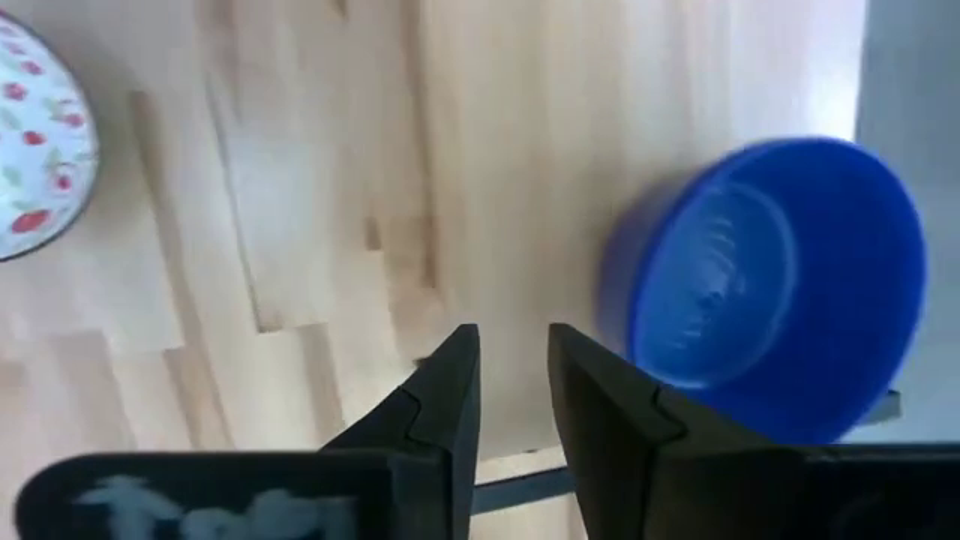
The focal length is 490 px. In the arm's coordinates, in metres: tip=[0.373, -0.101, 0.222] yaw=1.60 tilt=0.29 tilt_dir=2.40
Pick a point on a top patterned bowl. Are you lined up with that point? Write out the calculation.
Top patterned bowl: at (48, 132)
Going straight down, the gripper lands at: (459, 284)
Offset right in the image ≈ -0.206 m
Offset up in the image ≈ 0.069 m
Image right, in the arm's axes = (cos(yaw), sin(yaw)) = (cos(1.60), sin(1.60)) = (-0.029, 1.000)
Image up, in the arm's axes = (-sin(yaw), cos(yaw)) = (-1.000, -0.029)
Move = offset right × image right + offset up × image up = -0.206 × (-0.029, 1.000) + 0.069 × (-1.000, -0.029) = (-0.063, -0.208) m
Goal = tip + move = (0.373, -0.101) + (-0.063, -0.208) = (0.310, -0.309) m
Length of the move = √((-0.063)² + (-0.208)²) = 0.217 m
Lined up (within 0.02 m)? 0.217 ≥ 0.02, so no
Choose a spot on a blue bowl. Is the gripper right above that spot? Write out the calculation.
Blue bowl: at (758, 302)
Going straight down, the gripper lands at: (459, 284)
Offset right in the image ≈ 0.138 m
Offset up in the image ≈ -0.012 m
Image right, in the arm's axes = (cos(yaw), sin(yaw)) = (cos(1.60), sin(1.60)) = (-0.029, 1.000)
Image up, in the arm's axes = (-sin(yaw), cos(yaw)) = (-1.000, -0.029)
Move = offset right × image right + offset up × image up = 0.138 × (-0.029, 1.000) + (-0.012) × (-1.000, -0.029) = (0.008, 0.138) m
Goal = tip + move = (0.373, -0.101) + (0.008, 0.138) = (0.381, 0.037) m
Length of the move = √(0.008² + 0.138²) = 0.138 m
Lined up (within 0.02 m)? 0.138 ≥ 0.02, so no
